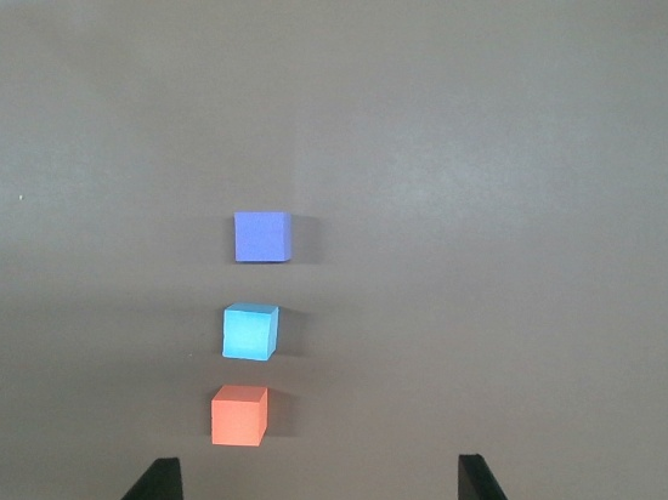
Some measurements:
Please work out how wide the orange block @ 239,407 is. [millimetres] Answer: 70 mm
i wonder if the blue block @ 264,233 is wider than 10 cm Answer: no
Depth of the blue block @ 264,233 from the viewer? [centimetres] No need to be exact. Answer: 57 cm
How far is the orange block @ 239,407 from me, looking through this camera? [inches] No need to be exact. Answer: 24 in
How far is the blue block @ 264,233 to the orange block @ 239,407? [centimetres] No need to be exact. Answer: 23 cm
